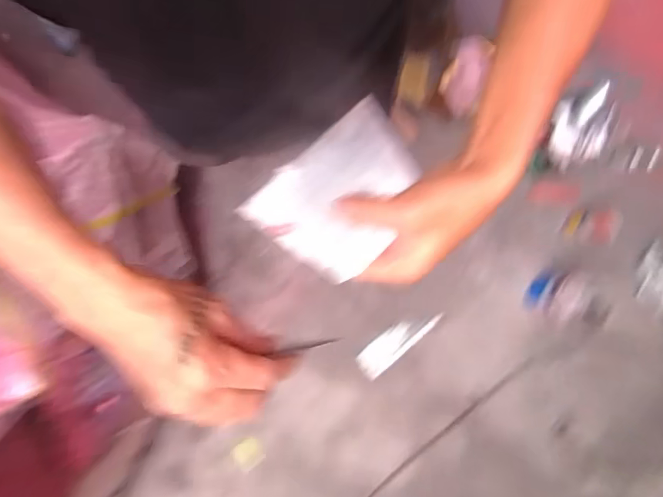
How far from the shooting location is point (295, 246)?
0.34 meters

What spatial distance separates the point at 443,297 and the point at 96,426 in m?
1.00

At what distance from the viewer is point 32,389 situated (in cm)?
66.4

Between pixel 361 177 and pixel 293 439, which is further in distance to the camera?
pixel 293 439

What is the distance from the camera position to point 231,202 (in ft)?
4.54

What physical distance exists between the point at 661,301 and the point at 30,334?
1578mm

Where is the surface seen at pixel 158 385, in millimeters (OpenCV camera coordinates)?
(-110, 85, 296)

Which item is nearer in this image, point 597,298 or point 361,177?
point 361,177

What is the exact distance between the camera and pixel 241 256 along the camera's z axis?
136.4 cm

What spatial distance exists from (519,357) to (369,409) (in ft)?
1.57

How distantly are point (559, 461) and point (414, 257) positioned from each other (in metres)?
1.40

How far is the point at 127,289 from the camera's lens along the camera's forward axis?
0.30 metres

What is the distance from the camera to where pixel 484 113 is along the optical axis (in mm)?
344

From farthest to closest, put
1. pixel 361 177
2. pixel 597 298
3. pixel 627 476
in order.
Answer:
1. pixel 627 476
2. pixel 597 298
3. pixel 361 177

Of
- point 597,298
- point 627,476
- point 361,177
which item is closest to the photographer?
point 361,177

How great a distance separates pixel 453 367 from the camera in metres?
1.42

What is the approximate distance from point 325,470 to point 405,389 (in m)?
0.34

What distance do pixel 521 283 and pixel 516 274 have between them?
0.101ft

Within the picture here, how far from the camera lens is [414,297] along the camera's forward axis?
1410mm

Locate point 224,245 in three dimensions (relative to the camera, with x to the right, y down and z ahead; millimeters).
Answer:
(-329, -16, 1356)

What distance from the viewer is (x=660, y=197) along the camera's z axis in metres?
1.43

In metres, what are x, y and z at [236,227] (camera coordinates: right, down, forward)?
(-0.298, -0.073, 1.380)
